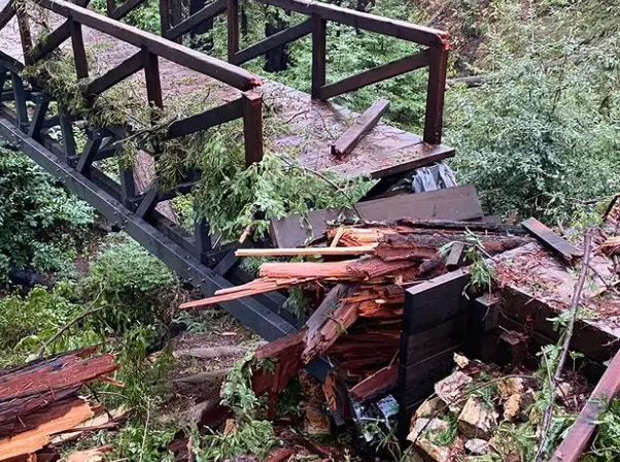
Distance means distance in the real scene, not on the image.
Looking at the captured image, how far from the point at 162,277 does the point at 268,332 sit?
3.00m

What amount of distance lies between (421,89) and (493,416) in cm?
1170

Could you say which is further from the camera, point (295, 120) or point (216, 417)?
point (295, 120)

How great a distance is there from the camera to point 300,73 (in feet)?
48.3

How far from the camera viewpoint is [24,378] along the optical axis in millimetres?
3455

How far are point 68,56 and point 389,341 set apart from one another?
169 inches

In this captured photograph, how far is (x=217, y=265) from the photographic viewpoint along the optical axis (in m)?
5.09

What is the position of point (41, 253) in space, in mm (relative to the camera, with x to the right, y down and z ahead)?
(-5068, 423, 11578)

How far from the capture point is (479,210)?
4753mm

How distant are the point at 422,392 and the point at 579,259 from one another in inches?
47.6

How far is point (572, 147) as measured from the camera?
19.9ft

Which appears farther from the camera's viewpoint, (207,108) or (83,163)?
(83,163)

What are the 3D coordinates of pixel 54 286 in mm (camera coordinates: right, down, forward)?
(-4539, 979, 10926)

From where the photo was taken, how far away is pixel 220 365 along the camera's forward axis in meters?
6.20

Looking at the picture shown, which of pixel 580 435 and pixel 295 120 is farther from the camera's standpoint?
pixel 295 120

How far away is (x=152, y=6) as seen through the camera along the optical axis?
18.1 metres

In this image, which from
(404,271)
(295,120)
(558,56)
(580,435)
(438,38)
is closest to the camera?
(580,435)

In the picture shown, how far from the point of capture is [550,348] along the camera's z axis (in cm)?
327

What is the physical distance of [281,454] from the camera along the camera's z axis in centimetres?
386

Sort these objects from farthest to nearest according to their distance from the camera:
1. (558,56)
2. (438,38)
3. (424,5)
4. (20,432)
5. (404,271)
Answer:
(424,5), (558,56), (438,38), (404,271), (20,432)

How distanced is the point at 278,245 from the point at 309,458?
4.20ft

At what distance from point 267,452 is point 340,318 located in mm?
912

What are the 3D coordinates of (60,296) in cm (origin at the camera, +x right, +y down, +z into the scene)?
(-365, 96, 903)
